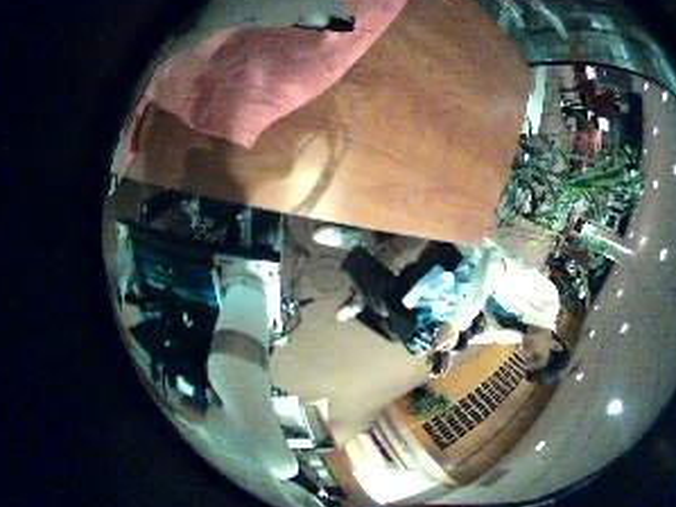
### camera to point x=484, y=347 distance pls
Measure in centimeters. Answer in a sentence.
Measured from the camera, point x=484, y=347 is 285.3 cm away.

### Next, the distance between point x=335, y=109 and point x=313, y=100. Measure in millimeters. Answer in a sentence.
The straight-line distance between point x=335, y=109 and point x=313, y=100 is 33 mm.

